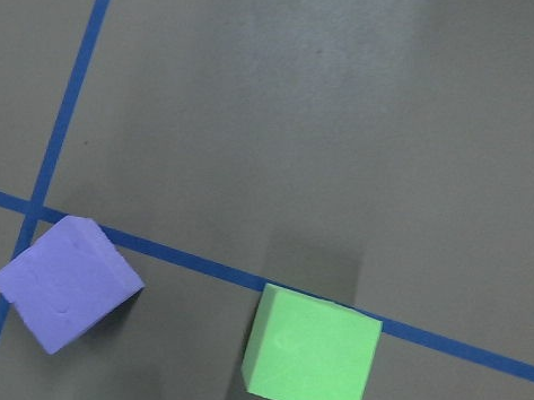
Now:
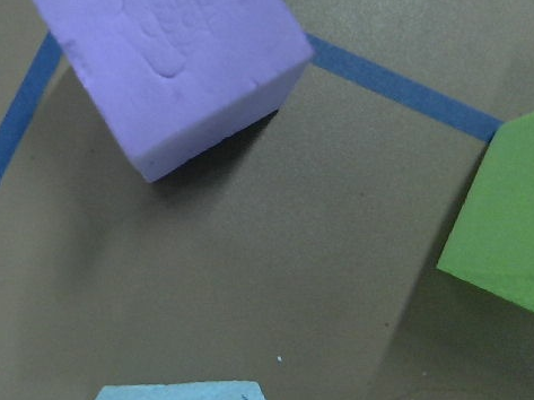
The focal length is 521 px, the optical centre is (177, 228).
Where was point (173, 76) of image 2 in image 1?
[64, 312]
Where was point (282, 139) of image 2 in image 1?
[148, 303]
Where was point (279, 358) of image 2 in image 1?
out of view
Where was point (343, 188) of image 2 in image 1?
[185, 327]
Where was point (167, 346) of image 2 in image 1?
out of view
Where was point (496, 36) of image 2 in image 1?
[259, 230]
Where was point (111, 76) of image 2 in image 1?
[36, 315]
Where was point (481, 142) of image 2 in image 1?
[258, 292]
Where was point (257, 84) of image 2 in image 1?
[104, 311]
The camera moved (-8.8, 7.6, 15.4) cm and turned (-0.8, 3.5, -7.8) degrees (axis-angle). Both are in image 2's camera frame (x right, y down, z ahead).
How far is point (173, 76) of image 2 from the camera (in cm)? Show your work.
Match in image 1: (64, 312)
Lens distortion: small
Corrected for the turn = (64, 312) rotated by (0.8, -3.5, 7.8) degrees = (20, 287)
Shift in y = 287 - 76 = 211 px
Pixels from centre = 287 - 228 = 59 px
Depth = (focal length · move down - pixels from centre · move ahead) / shift = (521 · 7.6 - 59 · 15.4) / 211 = (3959.6 - 908.6) / 211 = 3051 / 211 = 14.5 cm
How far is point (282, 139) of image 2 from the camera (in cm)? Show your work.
Match in image 1: (148, 303)
Lens distortion: small
Corrected for the turn = (148, 303) rotated by (0.8, -3.5, 7.8) degrees = (107, 289)
Shift in x = 107 - 282 = -175 px
Pixels from centre = 107 - 177 = -70 px
Depth = (focal length · move right - pixels from centre · move ahead) / shift = (521 · (-8.8) - (-70) · 15.4) / (-175) = (-4584.8 - (-1078)) / (-175) = -3506.8 / (-175) = 20.0 cm
